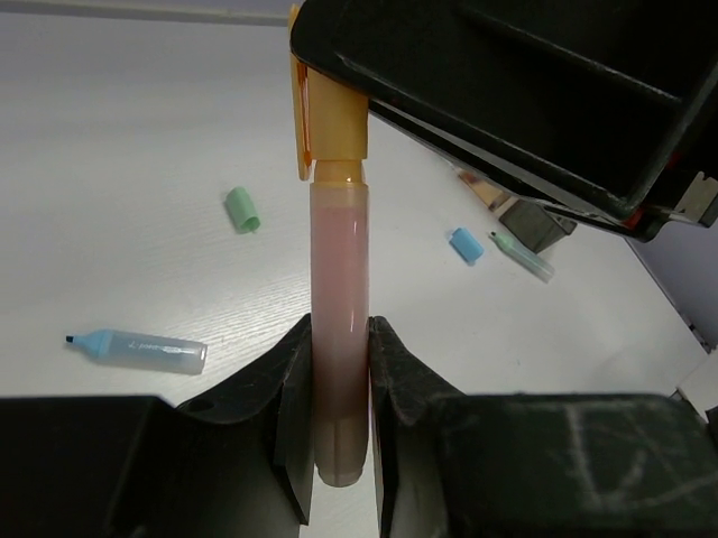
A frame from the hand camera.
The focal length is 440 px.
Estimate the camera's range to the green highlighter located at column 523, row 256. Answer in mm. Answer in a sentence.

From the lens, the green highlighter located at column 523, row 256 is about 594 mm away.

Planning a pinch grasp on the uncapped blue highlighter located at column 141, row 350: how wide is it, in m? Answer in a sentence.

In reality, the uncapped blue highlighter located at column 141, row 350 is 0.028 m wide.

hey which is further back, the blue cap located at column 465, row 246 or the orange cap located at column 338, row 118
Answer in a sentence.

Ranking the blue cap located at column 465, row 246 and the orange cap located at column 338, row 118 by depth, the farther comes out as the blue cap.

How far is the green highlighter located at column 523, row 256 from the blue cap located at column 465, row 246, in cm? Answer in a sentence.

The 3D distance between the green highlighter located at column 523, row 256 and the blue cap located at column 465, row 246 comes to 10.4 cm.

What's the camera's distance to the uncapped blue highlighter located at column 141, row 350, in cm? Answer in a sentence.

Along the camera's viewing axis, the uncapped blue highlighter located at column 141, row 350 is 33.9 cm out.

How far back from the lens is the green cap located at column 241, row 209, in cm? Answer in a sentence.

From the lens, the green cap located at column 241, row 209 is about 43.0 cm away.

